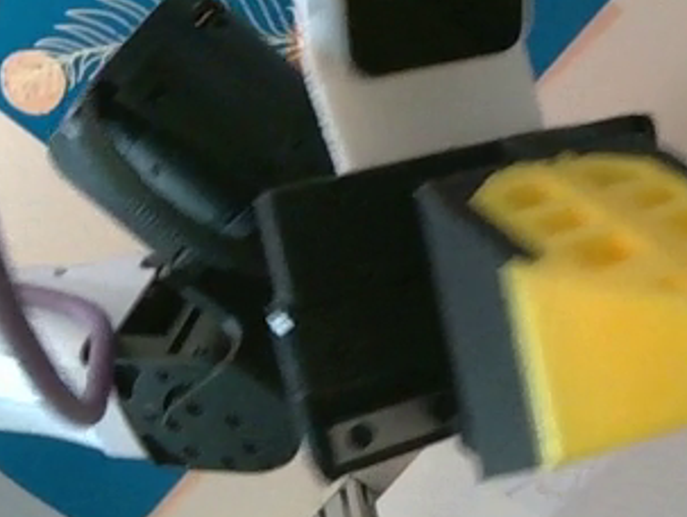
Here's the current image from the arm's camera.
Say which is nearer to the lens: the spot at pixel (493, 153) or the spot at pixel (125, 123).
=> The spot at pixel (493, 153).
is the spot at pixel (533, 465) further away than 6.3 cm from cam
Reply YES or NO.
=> YES.
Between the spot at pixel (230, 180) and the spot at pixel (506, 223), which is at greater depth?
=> The spot at pixel (230, 180).
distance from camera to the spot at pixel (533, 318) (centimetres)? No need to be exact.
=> About 13 cm.
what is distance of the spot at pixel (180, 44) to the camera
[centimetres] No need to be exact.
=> About 25 cm.
